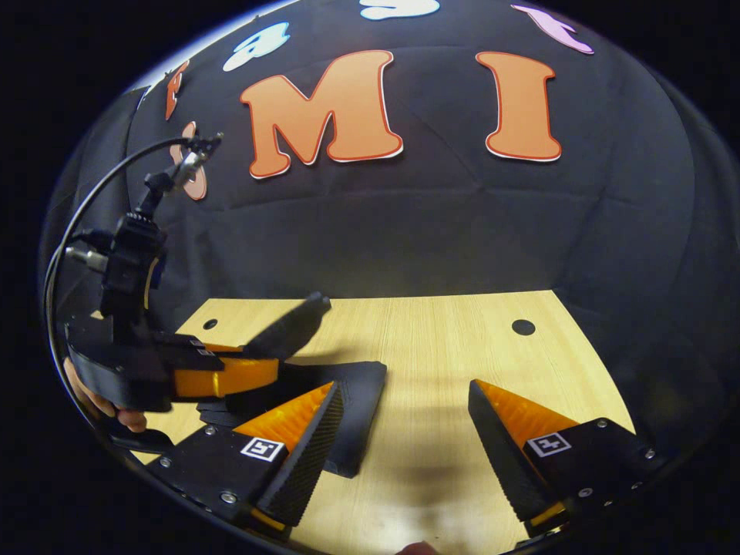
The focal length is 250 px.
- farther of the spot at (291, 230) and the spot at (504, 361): the spot at (291, 230)
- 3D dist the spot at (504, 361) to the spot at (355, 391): 28 cm
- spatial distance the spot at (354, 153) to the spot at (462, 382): 52 cm
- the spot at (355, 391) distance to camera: 33 cm
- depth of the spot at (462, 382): 37 cm
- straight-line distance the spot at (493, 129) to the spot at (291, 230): 52 cm
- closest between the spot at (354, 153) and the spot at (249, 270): the spot at (354, 153)
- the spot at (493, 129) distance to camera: 34 cm
